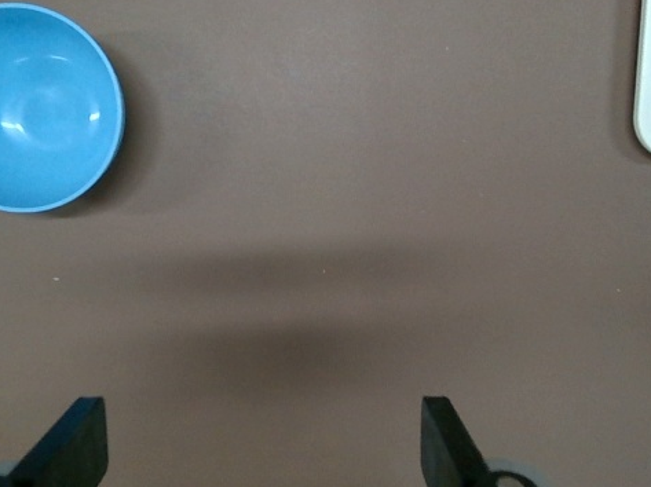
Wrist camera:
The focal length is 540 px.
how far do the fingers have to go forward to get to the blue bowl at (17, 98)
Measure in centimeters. About 22.4 centimeters along the axis.
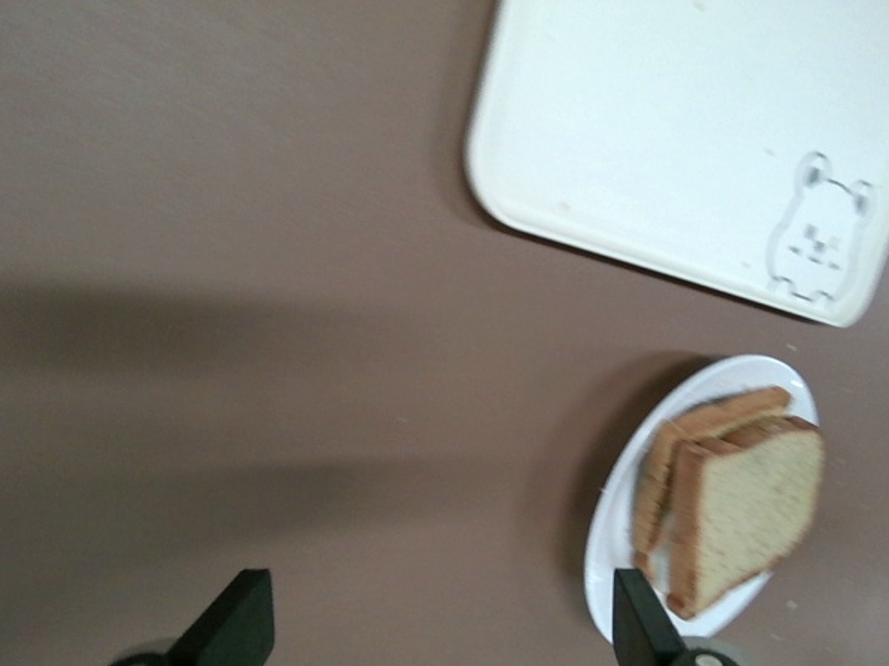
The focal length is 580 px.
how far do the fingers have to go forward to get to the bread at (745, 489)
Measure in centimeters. About 18.4 centimeters along the axis.
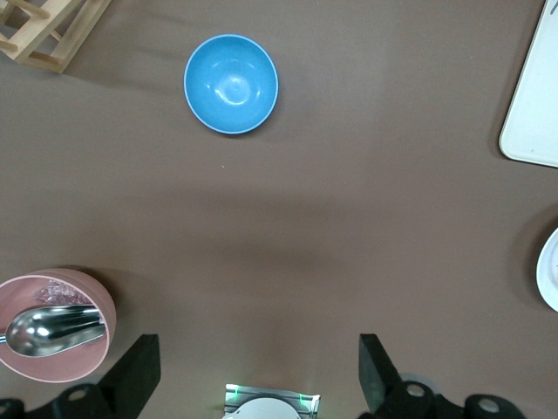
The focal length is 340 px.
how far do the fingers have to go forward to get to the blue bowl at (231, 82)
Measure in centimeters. About 37.0 centimeters along the axis.
